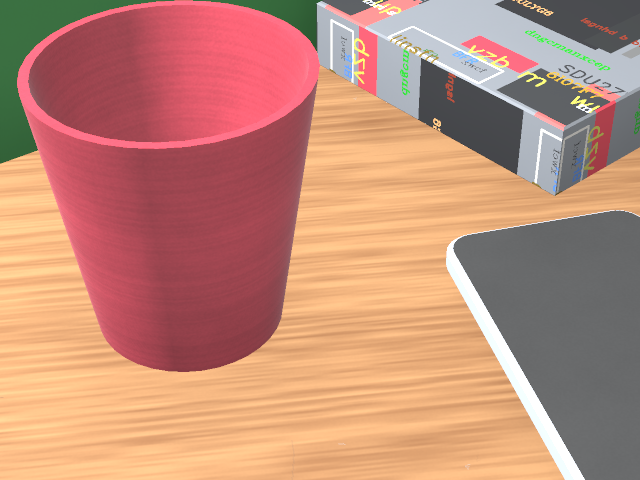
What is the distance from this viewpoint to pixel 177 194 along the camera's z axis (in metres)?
0.327

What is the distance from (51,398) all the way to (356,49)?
0.674ft

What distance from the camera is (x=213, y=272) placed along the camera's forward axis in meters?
0.350

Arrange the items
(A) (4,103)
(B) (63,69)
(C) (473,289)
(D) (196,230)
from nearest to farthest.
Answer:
1. (D) (196,230)
2. (B) (63,69)
3. (C) (473,289)
4. (A) (4,103)

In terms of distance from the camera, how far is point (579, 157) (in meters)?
0.449

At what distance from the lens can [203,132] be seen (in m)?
0.399

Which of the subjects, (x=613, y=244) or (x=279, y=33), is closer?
(x=279, y=33)

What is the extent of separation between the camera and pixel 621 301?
1.281ft

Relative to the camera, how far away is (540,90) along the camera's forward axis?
45.4cm

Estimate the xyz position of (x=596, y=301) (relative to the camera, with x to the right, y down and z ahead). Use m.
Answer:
(0.086, 0.019, 0.390)

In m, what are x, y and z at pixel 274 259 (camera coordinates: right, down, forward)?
(-0.013, 0.006, 0.365)

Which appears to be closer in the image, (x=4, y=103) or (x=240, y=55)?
(x=240, y=55)

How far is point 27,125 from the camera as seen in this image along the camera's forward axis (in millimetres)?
469

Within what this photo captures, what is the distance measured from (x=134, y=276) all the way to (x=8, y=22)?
0.140m

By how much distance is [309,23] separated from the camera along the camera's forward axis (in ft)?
1.737

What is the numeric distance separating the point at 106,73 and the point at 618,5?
22.9 centimetres

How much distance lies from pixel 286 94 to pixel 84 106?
6.1 centimetres
